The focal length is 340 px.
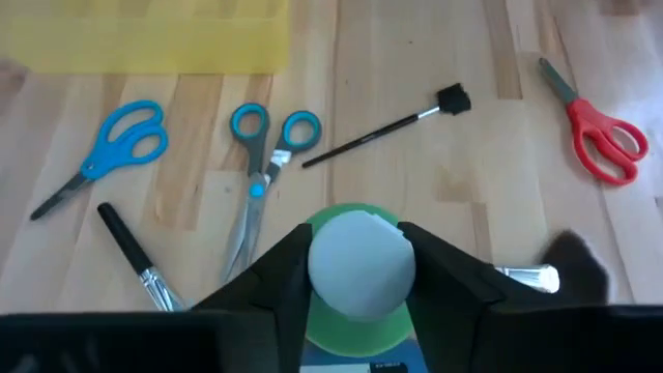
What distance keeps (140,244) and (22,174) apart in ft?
0.388

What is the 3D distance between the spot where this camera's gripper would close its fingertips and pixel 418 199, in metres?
0.161

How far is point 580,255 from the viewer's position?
0.784 feet

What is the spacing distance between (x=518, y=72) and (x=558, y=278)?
18.0 cm

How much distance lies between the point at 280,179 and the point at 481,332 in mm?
214

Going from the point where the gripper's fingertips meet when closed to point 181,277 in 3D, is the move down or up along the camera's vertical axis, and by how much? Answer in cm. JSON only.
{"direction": "down", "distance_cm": 4.7}

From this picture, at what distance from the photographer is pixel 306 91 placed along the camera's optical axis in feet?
0.959

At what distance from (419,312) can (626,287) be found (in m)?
0.236

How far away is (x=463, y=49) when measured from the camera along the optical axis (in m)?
0.309

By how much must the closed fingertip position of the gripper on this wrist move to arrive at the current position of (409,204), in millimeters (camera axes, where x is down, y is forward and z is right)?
(-4, 148, 51)

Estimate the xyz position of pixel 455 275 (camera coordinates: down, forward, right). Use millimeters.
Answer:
(19, 73, 27)

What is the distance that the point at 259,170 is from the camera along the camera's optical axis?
0.264 m

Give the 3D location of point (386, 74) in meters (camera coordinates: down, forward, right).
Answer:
(-0.099, 0.299, 0.052)

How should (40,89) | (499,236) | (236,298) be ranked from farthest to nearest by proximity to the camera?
1. (40,89)
2. (499,236)
3. (236,298)

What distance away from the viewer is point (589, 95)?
29.1 cm

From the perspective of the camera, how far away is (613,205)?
25.7 centimetres

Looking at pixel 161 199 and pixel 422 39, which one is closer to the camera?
pixel 161 199

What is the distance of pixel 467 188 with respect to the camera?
10.32 inches

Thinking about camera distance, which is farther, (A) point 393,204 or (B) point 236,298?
(A) point 393,204

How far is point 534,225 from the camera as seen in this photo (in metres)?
0.252

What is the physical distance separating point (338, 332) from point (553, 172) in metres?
0.246

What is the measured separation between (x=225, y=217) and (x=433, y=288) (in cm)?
20.0

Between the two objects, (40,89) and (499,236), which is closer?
(499,236)

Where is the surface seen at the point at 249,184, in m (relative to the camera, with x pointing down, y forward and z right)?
(0.000, 0.261, -0.061)

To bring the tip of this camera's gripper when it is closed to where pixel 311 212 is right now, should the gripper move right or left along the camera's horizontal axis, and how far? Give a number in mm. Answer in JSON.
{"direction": "left", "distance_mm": 24}

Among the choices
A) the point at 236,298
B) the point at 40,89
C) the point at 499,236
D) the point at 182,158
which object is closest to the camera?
the point at 236,298

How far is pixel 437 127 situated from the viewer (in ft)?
0.919
